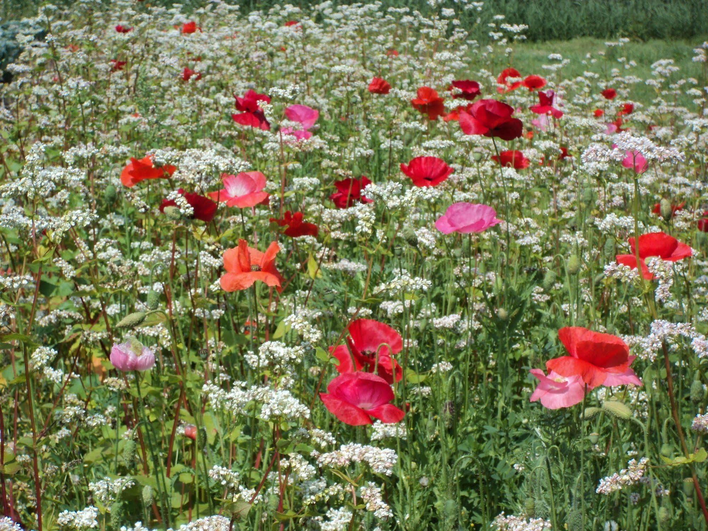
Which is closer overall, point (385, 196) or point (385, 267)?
point (385, 196)

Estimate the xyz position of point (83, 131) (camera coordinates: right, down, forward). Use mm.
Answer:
(-1578, -783, 4160)

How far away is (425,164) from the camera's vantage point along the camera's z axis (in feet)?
9.73

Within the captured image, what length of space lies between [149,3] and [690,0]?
12766mm

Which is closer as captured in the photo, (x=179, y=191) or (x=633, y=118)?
(x=179, y=191)

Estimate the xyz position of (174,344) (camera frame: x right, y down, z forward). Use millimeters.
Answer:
(-444, 195, 1767)

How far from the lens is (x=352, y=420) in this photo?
1.59 metres

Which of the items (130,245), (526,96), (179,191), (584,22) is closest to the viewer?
(179,191)

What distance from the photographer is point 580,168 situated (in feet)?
11.1

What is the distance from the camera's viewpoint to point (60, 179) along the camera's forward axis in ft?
7.97

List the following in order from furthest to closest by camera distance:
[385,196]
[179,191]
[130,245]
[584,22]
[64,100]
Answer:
[584,22], [64,100], [130,245], [179,191], [385,196]

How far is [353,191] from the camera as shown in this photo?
126 inches

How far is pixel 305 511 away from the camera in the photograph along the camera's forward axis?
1.68 meters

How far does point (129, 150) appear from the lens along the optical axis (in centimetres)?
376

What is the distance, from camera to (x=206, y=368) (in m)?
2.23

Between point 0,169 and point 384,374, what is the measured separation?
10.9 feet

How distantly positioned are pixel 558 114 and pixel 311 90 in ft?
9.03

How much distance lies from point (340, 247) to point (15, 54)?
5.00 m

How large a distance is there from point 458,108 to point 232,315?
2.51 m

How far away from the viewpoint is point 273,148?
3545 mm

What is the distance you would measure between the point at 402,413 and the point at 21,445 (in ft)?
3.64

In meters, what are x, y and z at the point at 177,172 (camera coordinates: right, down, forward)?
(-0.63, -0.33, 2.55)
